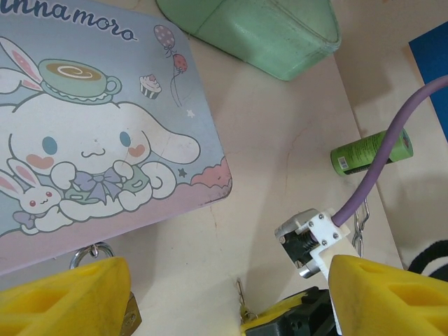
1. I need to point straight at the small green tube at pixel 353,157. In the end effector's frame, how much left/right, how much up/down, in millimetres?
It's 198 millimetres to the right and 108 millimetres down in the gripper's frame.
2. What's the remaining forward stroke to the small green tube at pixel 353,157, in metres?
0.325 metres more.
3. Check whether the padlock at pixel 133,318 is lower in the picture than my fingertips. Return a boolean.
True.
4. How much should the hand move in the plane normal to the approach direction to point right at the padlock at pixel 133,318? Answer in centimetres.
The in-plane displacement from the gripper axis to the padlock at pixel 133,318 amounts to 6.1 centimetres to the left and 9.2 centimetres down.
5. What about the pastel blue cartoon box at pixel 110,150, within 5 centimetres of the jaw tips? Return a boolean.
False
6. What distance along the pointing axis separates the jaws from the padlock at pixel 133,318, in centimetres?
The padlock at pixel 133,318 is 4.4 centimetres ahead.
